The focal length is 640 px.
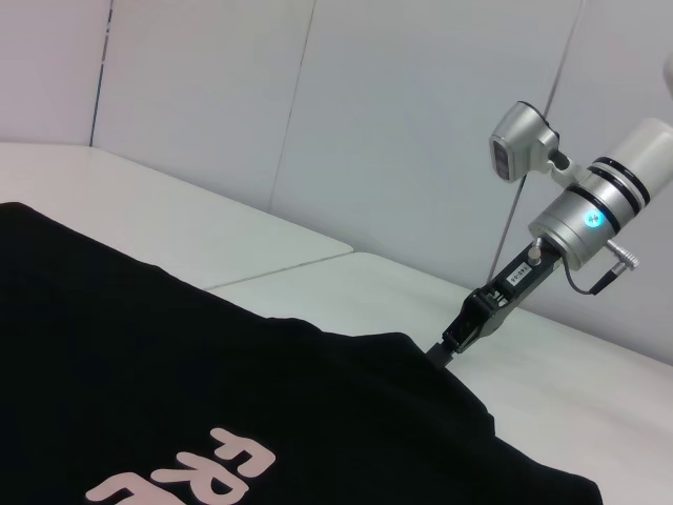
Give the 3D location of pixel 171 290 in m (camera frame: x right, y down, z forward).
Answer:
(-0.147, 0.033, 0.599)

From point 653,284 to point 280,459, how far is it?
0.60 m

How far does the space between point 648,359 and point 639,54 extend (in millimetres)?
366

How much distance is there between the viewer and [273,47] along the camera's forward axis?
3.116 ft

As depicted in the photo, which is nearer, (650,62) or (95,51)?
(650,62)

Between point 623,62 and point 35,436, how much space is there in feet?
2.42

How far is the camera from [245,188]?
3.318ft

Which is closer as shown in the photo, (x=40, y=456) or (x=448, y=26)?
(x=40, y=456)

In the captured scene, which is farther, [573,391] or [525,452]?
[573,391]

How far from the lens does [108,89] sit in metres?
1.08

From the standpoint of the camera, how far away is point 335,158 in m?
0.94

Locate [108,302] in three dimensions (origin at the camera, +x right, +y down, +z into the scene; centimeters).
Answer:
(-18.6, 4.0, 54.3)

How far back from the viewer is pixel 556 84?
2.643 ft

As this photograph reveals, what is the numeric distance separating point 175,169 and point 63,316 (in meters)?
0.59

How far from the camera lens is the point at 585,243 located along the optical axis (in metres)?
0.53

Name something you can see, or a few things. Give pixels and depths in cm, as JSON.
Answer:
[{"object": "white wall", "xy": [368, 105], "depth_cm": 90.7}]

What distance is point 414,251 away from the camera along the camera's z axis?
91.7 centimetres

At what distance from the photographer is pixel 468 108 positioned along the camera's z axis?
0.85m
